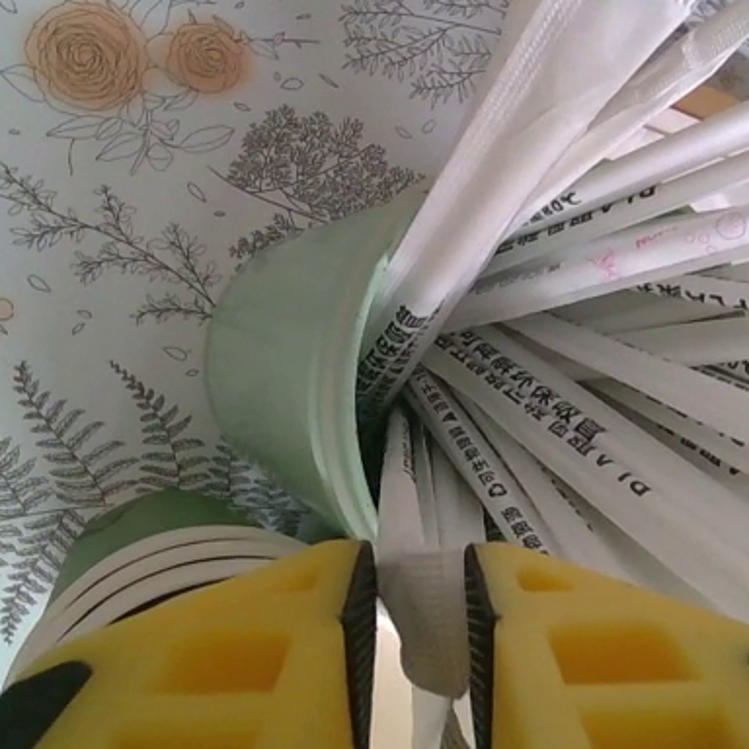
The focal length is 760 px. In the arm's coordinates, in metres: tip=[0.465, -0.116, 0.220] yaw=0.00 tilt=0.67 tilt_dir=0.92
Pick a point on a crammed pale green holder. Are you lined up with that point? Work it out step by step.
Crammed pale green holder: pixel (287, 355)
Spot straight below the gripper: (178, 431)
Error right in the image ≈ 0.009 m
Error up in the image ≈ 0.028 m
Image right, in the arm's axes = (cos(yaw), sin(yaw)) = (cos(0.00), sin(0.00)) = (1.000, 0.000)
Image up, in the arm's axes = (-sin(yaw), cos(yaw)) = (0.000, 1.000)
Move = error right × image right + error up × image up = 0.009 × (1.000, 0.000) + 0.028 × (0.000, 1.000) = (0.009, 0.028) m
Goal = tip + move = (0.465, -0.116) + (0.009, 0.028) = (0.474, -0.088) m
Length of the move = √(0.009² + 0.028²) = 0.029 m
Lined up (within 0.02 m)? 0.029 ≥ 0.02, so no
